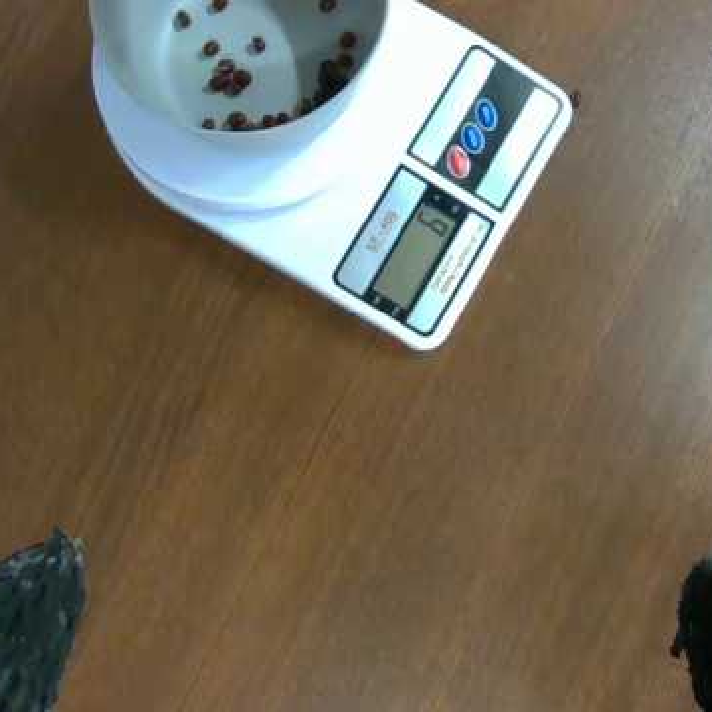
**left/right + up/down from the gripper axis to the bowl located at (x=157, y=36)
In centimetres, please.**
10.7 cm left, 7.6 cm up

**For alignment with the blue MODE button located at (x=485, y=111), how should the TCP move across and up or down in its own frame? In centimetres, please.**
4.7 cm right, 4.1 cm up

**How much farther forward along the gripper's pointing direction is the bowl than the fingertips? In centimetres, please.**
25.4 cm

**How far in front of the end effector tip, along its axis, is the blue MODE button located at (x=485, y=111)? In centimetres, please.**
27.2 cm

